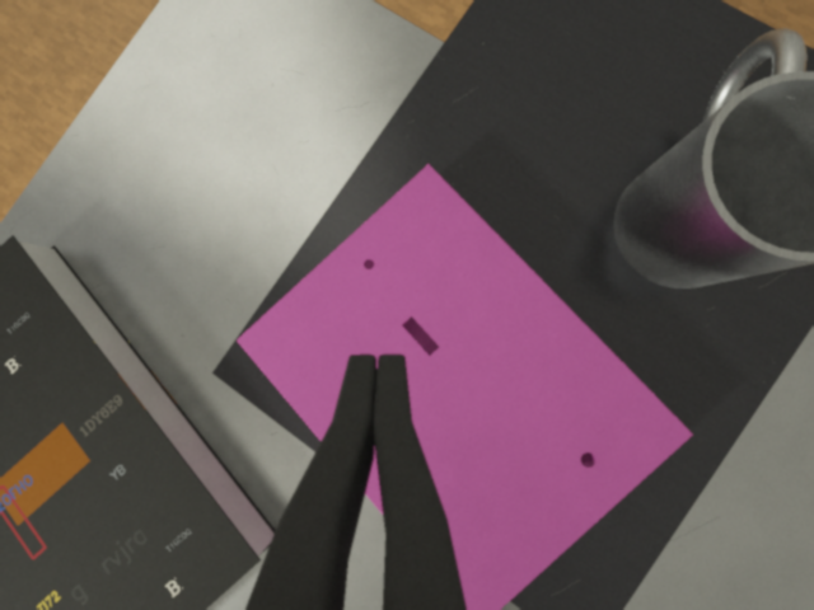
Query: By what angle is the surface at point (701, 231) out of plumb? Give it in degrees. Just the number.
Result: 0
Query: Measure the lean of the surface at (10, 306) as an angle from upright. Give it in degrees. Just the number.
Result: 90
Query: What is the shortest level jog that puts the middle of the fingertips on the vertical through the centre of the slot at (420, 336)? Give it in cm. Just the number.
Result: 1.9
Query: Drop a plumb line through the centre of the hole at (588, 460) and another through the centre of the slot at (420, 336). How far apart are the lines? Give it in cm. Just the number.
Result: 9.9
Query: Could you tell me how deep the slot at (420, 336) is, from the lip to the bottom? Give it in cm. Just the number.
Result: 0.9
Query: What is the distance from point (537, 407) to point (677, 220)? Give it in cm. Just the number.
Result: 10.2
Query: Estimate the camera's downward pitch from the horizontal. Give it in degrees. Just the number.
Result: 83
